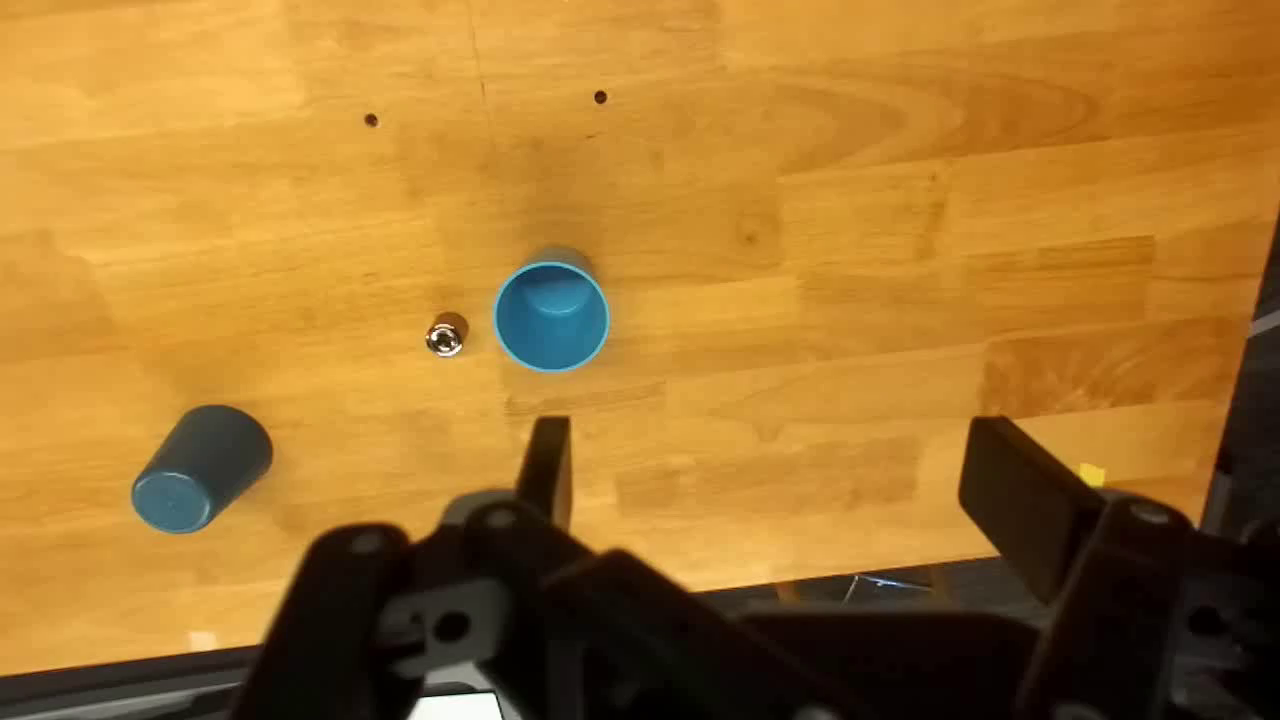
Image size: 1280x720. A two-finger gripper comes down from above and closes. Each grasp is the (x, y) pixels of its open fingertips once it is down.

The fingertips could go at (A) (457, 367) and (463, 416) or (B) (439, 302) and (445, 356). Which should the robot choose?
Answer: B

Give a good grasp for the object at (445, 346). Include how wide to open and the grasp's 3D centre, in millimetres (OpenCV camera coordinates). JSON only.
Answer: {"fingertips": [[422, 315], [478, 344]], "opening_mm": 47, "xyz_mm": [-148, -26, 566]}

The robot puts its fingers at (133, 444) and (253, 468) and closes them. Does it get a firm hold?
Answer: Yes

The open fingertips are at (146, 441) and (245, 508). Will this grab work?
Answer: Yes

